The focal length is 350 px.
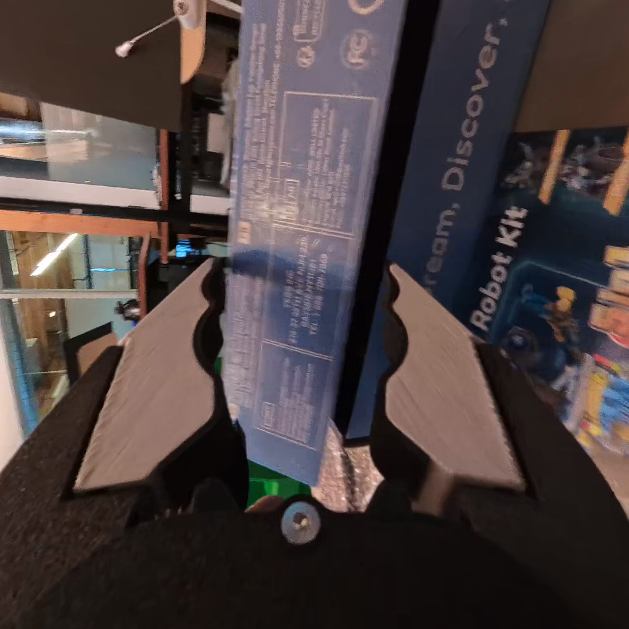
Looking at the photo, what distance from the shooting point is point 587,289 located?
0.429ft

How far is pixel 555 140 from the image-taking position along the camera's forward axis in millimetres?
137

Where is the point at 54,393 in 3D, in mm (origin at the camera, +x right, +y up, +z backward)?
(-3479, -1027, -4669)

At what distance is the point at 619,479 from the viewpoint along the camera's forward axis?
12.6 centimetres

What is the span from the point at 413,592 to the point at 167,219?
5.251ft

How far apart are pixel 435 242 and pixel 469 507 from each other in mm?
124

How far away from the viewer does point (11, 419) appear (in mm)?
3915

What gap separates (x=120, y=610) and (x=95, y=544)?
1.3 centimetres

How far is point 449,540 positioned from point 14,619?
5.9 cm

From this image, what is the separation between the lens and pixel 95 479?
0.062 m

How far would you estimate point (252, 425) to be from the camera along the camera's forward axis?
0.176 metres

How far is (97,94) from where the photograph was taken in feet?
1.295

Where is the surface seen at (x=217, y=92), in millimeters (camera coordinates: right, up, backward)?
(-1115, 2583, -3875)

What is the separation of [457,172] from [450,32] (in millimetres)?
50

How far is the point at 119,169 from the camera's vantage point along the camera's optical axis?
10.707 feet

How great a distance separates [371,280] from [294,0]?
111 millimetres

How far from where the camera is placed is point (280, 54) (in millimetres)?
121

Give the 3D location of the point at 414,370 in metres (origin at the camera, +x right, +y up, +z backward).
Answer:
(0.024, -0.013, -0.084)
